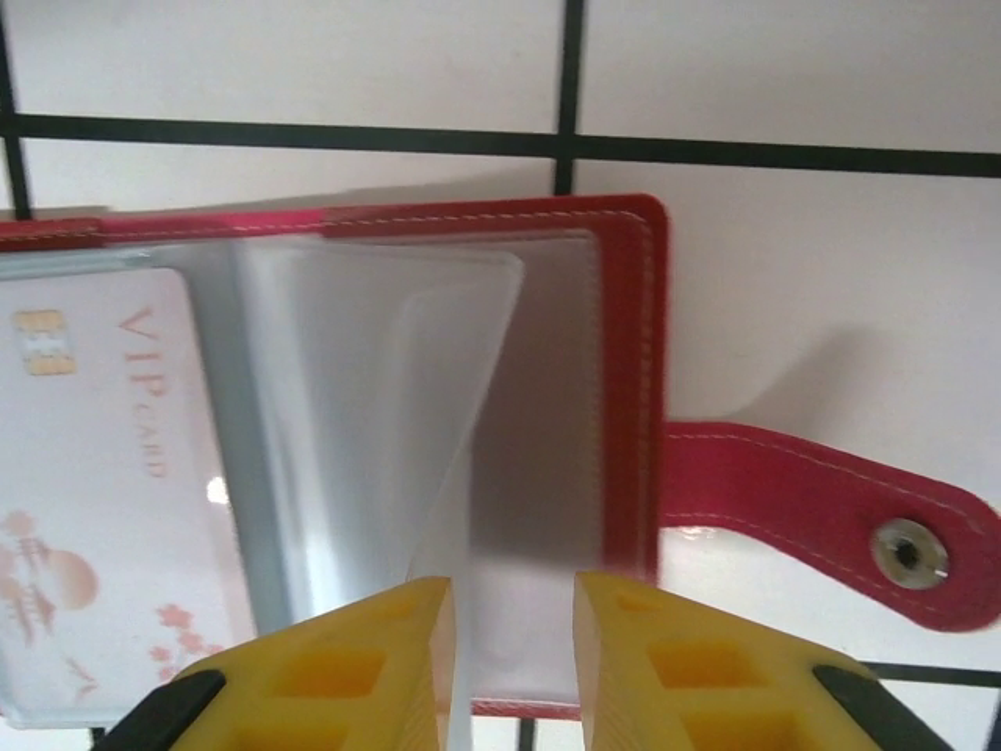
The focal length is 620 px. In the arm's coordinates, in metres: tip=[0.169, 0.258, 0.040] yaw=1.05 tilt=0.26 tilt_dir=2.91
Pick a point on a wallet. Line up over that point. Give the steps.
Wallet: at (418, 391)
Spot straight below the gripper: (522, 534)
Gap right in the picture ~ -0.019 m
Gap up in the picture ~ 0.028 m
Picture right, in the arm's axes = (cos(yaw), sin(yaw)) = (cos(1.05), sin(1.05)) = (0.498, 0.867)
Picture up, in the arm's axes = (-sin(yaw), cos(yaw)) = (-0.867, 0.498)
Move = gap right * picture right + gap up * picture up = -0.019 * (0.498, 0.867) + 0.028 * (-0.867, 0.498) = (-0.034, -0.003) m
Target = tip + move = (0.169, 0.258) + (-0.034, -0.003) = (0.135, 0.255) m
Length of the move = sqrt((-0.034)**2 + (-0.003)**2) = 0.034 m
Lined up before moving (within 0.02 m)? 0.034 >= 0.02, so no
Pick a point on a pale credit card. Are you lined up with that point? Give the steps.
Pale credit card: at (122, 587)
Spot straight below the gripper: (522, 534)
Gap right in the picture ~ -0.077 m
Gap up in the picture ~ -0.008 m
Picture right, in the arm's axes = (cos(yaw), sin(yaw)) = (cos(1.05), sin(1.05)) = (0.498, 0.867)
Picture up, in the arm's axes = (-sin(yaw), cos(yaw)) = (-0.867, 0.498)
Move = gap right * picture right + gap up * picture up = -0.077 * (0.498, 0.867) + (-0.008) * (-0.867, 0.498) = (-0.031, -0.071) m
Target = tip + move = (0.169, 0.258) + (-0.031, -0.071) = (0.138, 0.187) m
Length of the move = sqrt((-0.031)**2 + (-0.071)**2) = 0.077 m
Lined up (within 0.02 m)? 0.077 >= 0.02, so no
